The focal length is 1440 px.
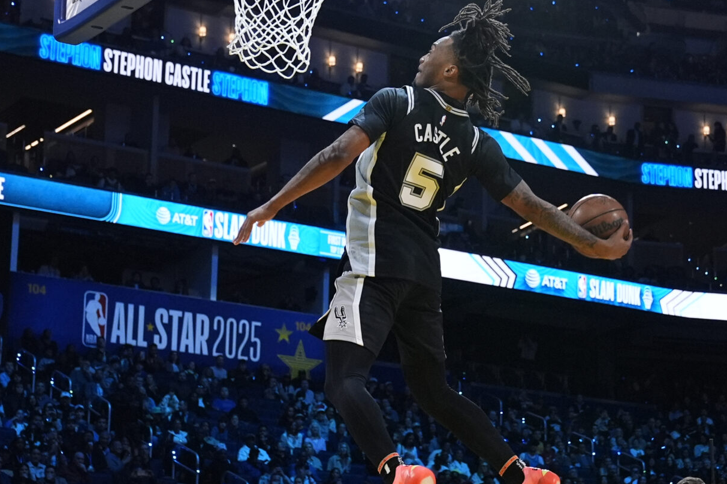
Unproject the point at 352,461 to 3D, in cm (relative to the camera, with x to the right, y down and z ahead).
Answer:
(-21, 412, 2689)

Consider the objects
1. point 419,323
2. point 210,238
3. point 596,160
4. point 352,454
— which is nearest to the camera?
point 419,323

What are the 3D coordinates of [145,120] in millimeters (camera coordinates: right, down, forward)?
(-5538, -3090, 36917)

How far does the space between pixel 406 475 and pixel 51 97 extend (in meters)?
32.4

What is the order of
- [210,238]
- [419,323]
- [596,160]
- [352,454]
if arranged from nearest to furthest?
[419,323], [352,454], [210,238], [596,160]

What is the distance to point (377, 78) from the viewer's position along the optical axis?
3920 centimetres

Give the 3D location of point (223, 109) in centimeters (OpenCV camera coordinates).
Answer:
(-358, -337, 3710)

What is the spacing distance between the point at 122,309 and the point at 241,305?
9.07ft

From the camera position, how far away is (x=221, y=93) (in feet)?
112

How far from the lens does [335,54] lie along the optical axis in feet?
128

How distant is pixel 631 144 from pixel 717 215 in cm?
543

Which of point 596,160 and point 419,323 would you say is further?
point 596,160

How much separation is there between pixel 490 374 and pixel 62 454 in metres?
17.3

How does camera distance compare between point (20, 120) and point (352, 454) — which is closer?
point (352, 454)

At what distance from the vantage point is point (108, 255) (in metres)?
35.8

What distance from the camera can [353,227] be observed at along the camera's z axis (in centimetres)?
574

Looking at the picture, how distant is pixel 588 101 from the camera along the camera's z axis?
43287 millimetres

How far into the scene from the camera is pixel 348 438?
26802 millimetres

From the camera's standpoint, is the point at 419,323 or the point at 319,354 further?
the point at 319,354

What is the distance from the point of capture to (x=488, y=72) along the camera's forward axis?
6.06 m

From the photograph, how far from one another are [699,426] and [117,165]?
614 inches

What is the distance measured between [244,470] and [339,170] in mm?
19195

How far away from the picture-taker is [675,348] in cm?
4313
